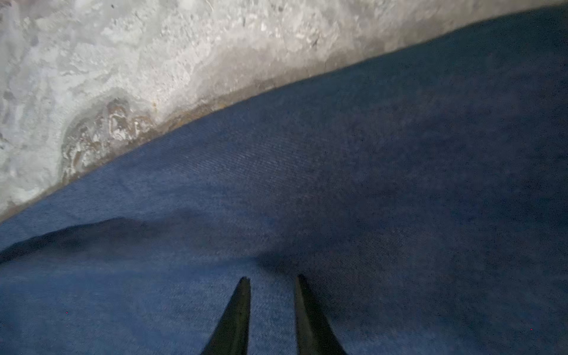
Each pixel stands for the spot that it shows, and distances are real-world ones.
* **the spot at (x=208, y=332) ↔ the spot at (x=53, y=55) distance:** 20.8 centimeters
* **the spot at (x=49, y=56) depth (from camera):** 14.4 centimeters
* **the spot at (x=229, y=65) camera depth:** 10.3 centimeters
* **lens-to-spot at (x=208, y=332) distance:** 11.9 centimeters
* **the spot at (x=451, y=24) distance to camera:** 7.5 centimeters
